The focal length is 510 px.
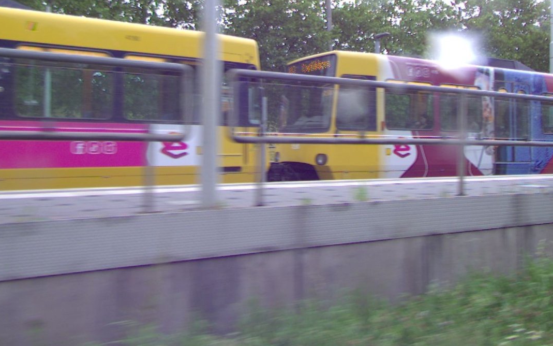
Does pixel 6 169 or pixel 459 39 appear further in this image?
pixel 459 39

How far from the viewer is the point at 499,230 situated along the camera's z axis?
4652 mm

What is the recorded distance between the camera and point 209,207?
3174 mm

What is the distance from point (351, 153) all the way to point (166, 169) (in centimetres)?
425

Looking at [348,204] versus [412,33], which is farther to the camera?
[412,33]

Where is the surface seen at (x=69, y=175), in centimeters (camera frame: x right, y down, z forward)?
(-337, 5, 815)

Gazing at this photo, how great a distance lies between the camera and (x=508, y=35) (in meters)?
41.2

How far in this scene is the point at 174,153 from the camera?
357 inches

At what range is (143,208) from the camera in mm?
3020

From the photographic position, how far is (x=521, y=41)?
4184cm

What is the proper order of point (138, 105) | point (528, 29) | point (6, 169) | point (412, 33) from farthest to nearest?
point (528, 29) → point (412, 33) → point (138, 105) → point (6, 169)

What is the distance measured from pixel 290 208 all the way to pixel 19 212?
5.73 ft

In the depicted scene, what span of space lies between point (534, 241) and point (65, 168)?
21.8ft

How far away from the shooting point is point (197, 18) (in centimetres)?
322

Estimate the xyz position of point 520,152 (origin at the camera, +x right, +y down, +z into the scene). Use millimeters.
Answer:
(6512, -544, 13955)

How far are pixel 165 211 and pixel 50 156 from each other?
221 inches

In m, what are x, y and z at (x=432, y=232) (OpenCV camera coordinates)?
(1.24, 0.45, 4.17)

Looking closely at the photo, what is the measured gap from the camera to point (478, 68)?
43.0ft

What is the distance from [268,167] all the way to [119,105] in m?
4.06

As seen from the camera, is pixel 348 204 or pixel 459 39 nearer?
pixel 348 204

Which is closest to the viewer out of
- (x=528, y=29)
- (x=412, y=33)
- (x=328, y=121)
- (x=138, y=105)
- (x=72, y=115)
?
(x=72, y=115)

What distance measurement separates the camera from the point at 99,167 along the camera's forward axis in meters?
8.35

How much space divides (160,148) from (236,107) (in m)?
5.89
